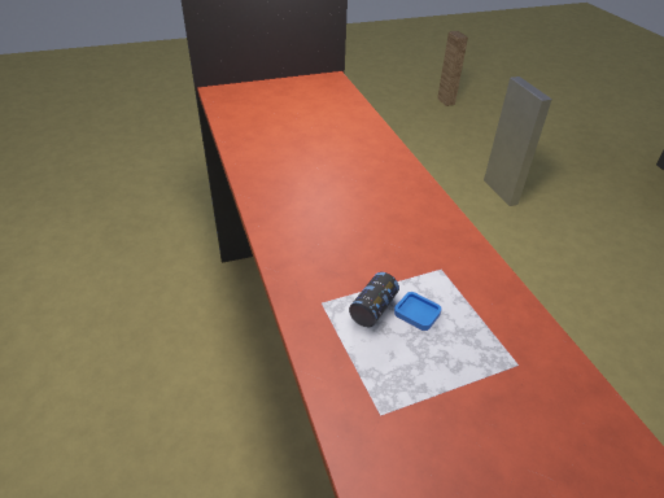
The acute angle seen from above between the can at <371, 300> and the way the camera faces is 30 degrees.
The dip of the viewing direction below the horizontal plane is 41 degrees.
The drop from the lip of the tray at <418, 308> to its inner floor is 0.010 m.
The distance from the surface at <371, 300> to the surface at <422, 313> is 0.133 m.
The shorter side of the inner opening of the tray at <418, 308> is 0.062 m.
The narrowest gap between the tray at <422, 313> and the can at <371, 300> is 0.013 m.
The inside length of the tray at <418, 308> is 0.073 m.
